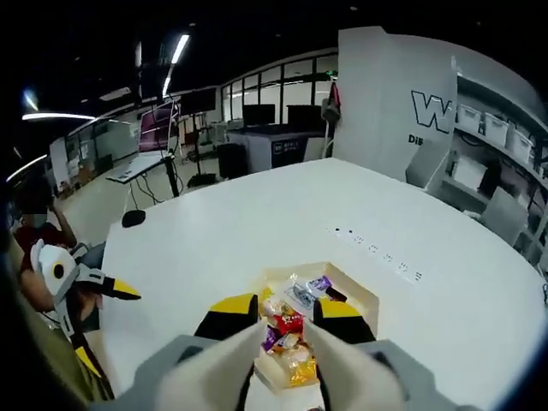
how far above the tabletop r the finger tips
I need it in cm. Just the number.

14.9

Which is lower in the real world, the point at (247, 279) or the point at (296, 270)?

point at (247, 279)

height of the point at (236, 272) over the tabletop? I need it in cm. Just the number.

0.0

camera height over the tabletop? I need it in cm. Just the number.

26.4

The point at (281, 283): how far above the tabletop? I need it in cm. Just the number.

1.8

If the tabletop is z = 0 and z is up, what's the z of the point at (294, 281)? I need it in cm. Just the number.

1.8

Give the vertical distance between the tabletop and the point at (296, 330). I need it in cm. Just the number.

2.6

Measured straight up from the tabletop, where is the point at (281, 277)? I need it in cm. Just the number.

2.2

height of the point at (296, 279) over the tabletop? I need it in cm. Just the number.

1.9

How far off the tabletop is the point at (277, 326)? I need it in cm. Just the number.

2.6

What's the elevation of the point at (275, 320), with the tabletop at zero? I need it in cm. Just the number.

2.7

